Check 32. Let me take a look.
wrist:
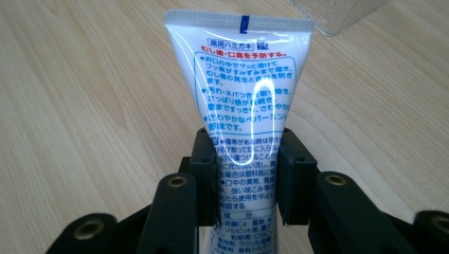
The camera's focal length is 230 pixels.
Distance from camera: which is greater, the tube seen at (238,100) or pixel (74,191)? pixel (74,191)
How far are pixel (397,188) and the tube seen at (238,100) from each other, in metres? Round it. 0.14 meters
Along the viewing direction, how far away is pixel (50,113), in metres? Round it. 0.18 meters
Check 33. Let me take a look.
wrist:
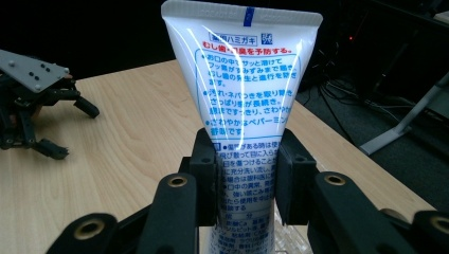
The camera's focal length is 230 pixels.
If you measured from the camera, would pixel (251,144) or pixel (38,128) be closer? pixel (251,144)
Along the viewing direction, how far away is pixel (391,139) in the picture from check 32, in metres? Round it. 0.17 meters
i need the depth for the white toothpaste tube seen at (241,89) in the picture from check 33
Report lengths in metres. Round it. 0.08 meters
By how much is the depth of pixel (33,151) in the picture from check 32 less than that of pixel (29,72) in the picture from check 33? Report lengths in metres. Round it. 0.11 meters
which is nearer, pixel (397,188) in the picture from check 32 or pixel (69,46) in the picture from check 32 pixel (397,188) in the picture from check 32
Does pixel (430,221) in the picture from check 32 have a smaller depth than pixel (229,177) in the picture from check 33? yes
